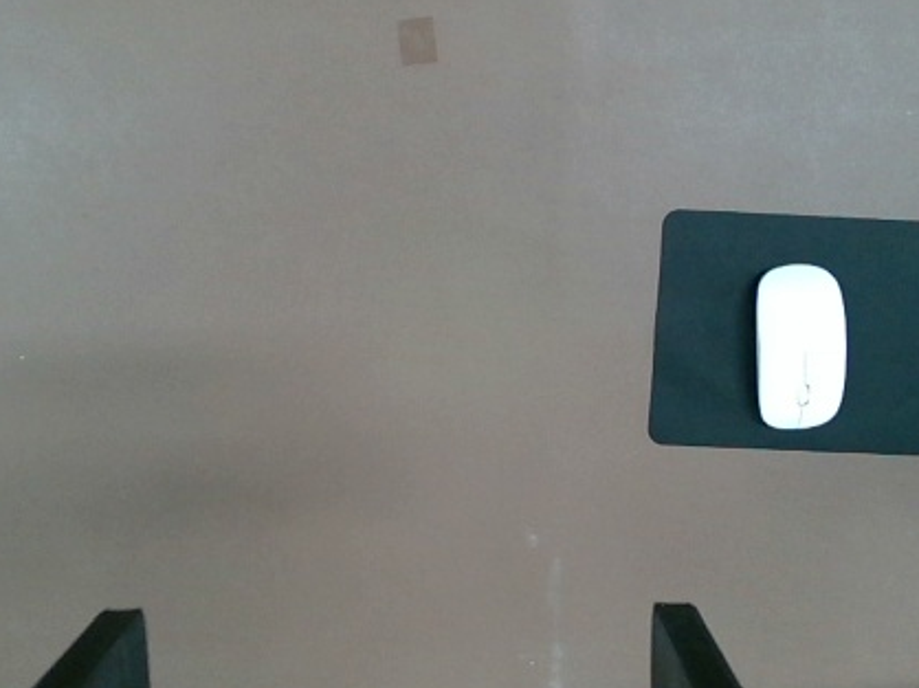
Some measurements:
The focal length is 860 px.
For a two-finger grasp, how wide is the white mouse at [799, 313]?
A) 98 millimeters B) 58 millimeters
B) 58 millimeters
